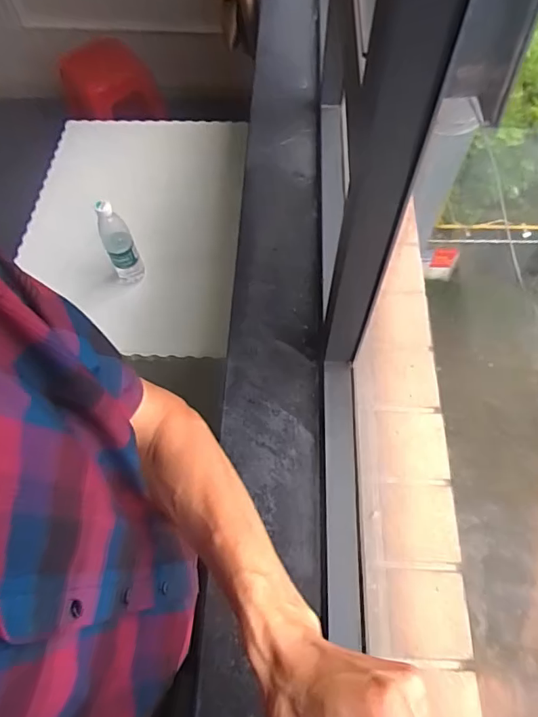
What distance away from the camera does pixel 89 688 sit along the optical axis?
35.8 centimetres

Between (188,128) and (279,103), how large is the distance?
0.519 meters

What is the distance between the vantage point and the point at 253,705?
51.9 cm

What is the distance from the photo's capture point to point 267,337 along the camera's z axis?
743 mm

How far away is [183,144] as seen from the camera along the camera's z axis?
4.738 ft

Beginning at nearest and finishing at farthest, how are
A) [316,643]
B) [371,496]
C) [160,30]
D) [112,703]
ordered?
1. [316,643]
2. [112,703]
3. [371,496]
4. [160,30]

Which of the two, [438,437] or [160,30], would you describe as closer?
[438,437]

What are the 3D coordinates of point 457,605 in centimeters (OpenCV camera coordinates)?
(23.1, 30.3, 59.0)

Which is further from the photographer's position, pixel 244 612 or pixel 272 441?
pixel 272 441

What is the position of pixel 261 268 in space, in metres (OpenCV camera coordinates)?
(-0.013, -0.152, 0.813)

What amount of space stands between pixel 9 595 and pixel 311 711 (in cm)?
17.3

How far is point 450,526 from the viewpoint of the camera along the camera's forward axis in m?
0.636

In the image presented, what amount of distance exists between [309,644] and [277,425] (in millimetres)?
385

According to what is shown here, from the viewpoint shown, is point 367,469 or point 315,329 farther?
point 315,329

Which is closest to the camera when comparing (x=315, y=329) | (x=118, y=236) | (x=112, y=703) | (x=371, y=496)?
(x=112, y=703)

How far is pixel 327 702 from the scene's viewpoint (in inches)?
9.91

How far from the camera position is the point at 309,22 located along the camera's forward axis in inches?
45.67

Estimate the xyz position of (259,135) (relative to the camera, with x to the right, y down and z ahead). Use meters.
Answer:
(-0.020, -0.454, 0.976)

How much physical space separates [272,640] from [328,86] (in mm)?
955

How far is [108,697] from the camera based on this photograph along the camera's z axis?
1.277 ft

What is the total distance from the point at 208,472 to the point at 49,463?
0.145 m

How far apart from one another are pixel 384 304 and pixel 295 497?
1.150 ft

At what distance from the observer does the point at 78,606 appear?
316mm
